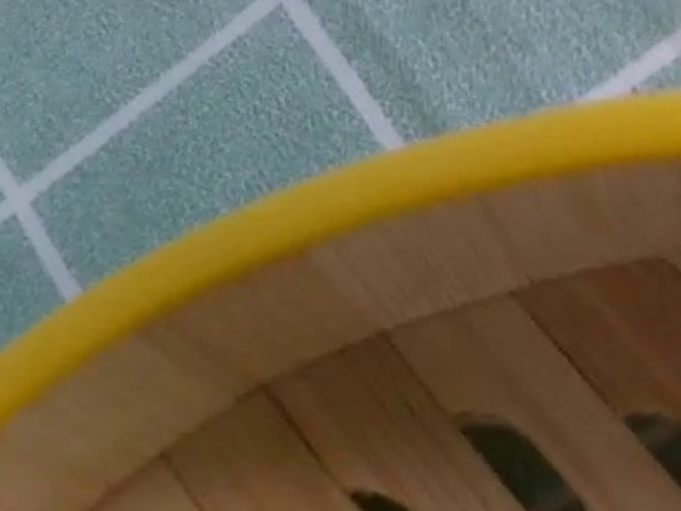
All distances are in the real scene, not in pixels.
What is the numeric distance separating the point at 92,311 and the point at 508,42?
0.296 ft

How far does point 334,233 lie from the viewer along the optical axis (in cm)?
15.9

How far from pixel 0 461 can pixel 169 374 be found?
0.068 feet

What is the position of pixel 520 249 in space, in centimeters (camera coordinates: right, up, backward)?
(1.9, 0.1, -17.0)

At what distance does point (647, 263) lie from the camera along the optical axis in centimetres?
17.8

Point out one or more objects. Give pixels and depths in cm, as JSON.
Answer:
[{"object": "steamer basket", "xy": [185, 263], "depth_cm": 15.9}]

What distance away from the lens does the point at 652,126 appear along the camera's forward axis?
6.00 inches

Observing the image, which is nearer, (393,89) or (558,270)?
(558,270)

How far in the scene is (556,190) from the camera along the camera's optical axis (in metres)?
0.158

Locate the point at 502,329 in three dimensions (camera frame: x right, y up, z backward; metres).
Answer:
(0.018, -0.009, -0.181)

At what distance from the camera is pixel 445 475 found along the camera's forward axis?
179mm

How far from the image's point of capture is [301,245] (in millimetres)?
159

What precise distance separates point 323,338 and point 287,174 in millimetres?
53

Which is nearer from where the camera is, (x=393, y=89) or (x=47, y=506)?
(x=47, y=506)

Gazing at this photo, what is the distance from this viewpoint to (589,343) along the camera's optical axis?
17.9 cm

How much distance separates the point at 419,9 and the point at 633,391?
77mm

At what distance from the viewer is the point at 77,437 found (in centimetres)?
16.5
